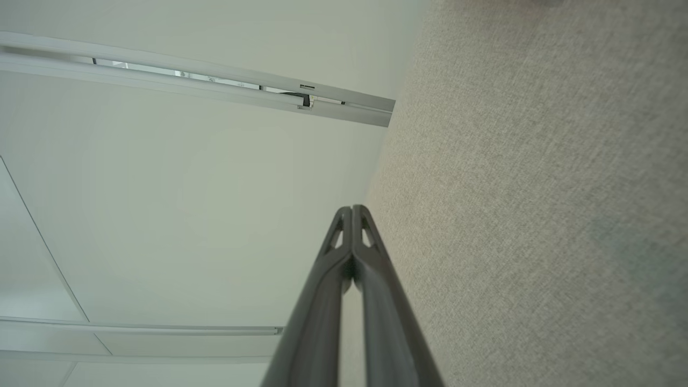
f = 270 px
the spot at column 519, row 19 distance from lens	16.7 centimetres.
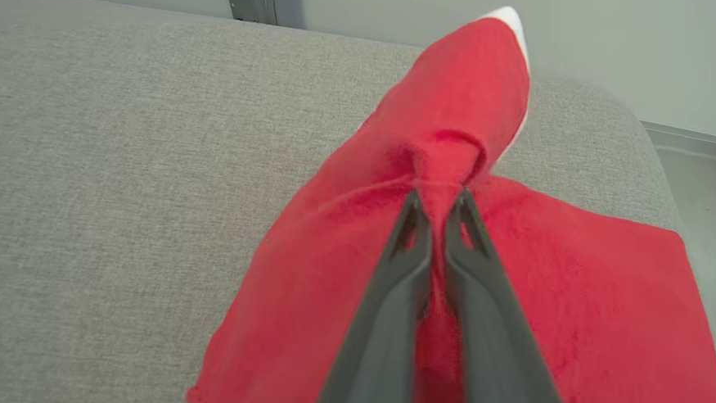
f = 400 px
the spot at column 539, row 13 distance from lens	54.1 centimetres.
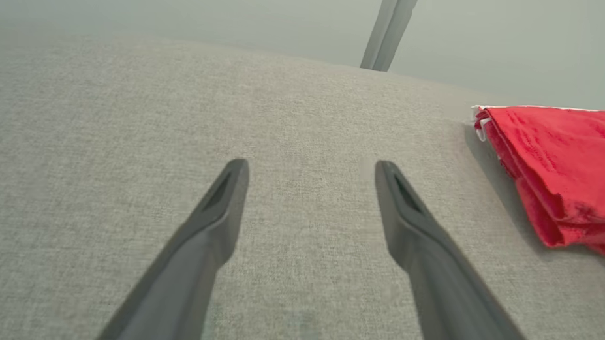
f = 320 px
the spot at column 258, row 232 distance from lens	17.9 centimetres.
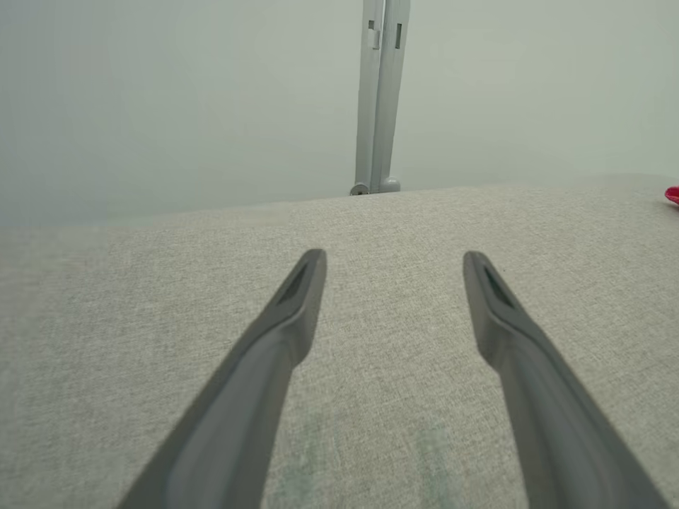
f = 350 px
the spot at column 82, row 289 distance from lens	21.6 centimetres.
